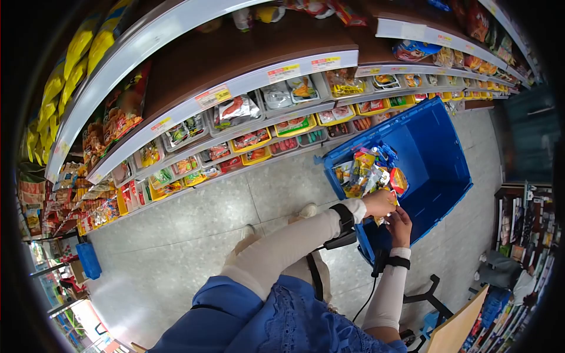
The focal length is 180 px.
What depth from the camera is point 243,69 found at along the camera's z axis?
0.932 ft

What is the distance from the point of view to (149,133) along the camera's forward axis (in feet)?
1.035

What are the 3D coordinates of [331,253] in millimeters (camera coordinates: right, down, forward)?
(300, 520, 1232)

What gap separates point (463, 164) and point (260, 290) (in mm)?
876

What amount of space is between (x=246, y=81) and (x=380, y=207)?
369 mm

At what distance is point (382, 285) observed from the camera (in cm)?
34.3

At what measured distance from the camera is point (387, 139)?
29.82 inches

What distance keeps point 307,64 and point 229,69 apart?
0.163 m

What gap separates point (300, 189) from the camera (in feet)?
4.060

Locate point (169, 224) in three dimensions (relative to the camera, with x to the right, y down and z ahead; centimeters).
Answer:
(-105.3, 36.3, 128.0)

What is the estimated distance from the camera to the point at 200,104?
1.022ft

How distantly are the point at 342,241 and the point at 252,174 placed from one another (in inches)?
39.46

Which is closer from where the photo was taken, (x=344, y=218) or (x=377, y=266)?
(x=344, y=218)

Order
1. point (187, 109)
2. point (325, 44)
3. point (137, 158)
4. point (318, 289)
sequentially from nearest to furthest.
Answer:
1. point (325, 44)
2. point (187, 109)
3. point (318, 289)
4. point (137, 158)

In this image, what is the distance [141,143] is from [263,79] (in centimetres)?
33.3

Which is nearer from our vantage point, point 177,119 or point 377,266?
point 177,119

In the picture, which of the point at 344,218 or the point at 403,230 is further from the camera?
the point at 403,230

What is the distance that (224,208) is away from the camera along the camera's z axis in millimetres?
1259

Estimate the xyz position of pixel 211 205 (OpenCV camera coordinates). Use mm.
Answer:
(-600, 173, 1272)

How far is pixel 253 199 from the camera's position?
4.095 feet

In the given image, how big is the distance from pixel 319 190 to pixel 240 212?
1.943ft

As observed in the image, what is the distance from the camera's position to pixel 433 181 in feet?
2.305

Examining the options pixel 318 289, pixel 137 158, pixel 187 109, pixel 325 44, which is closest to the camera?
pixel 325 44
